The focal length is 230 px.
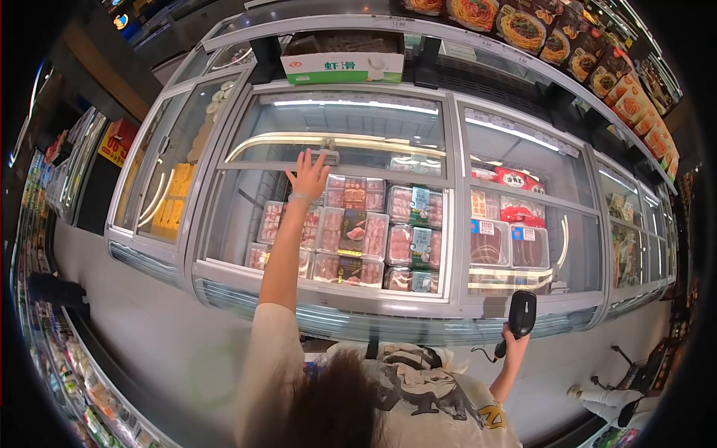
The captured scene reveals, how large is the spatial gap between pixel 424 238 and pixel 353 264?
270mm

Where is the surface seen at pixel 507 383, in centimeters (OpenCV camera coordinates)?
(30.2, 32.1, 30.4)

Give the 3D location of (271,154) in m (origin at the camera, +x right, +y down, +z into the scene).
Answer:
(-0.359, -0.291, 0.877)

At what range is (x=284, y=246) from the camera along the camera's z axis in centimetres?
38.7

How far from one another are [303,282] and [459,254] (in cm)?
38.8

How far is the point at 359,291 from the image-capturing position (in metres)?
0.52

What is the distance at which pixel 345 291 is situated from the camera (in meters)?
0.52

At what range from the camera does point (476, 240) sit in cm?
75.8

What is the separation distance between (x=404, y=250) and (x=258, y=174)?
0.62 metres

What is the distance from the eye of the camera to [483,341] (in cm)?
56.1

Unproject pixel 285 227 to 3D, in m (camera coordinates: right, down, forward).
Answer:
(-0.134, 0.006, 0.406)

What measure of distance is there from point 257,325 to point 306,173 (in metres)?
0.33

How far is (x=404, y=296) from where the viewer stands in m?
0.51

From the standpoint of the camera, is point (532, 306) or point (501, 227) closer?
point (532, 306)

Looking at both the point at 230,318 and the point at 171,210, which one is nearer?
the point at 230,318

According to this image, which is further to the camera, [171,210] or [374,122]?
[171,210]

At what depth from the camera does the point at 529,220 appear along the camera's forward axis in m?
0.81

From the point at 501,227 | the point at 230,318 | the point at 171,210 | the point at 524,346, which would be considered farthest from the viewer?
the point at 171,210

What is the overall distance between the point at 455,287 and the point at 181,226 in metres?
0.79

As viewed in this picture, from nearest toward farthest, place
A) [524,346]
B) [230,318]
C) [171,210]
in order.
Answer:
1. [524,346]
2. [230,318]
3. [171,210]

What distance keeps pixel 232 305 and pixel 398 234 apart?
1.990 feet

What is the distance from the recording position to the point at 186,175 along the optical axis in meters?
1.07

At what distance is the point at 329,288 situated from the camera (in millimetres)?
527
